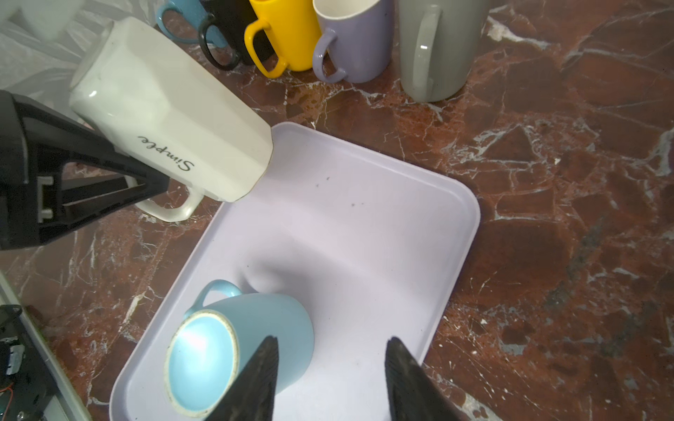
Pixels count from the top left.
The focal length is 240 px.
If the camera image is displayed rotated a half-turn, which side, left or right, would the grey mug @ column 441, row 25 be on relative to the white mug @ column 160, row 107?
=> left
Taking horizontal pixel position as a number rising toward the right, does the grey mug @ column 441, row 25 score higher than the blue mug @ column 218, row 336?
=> yes
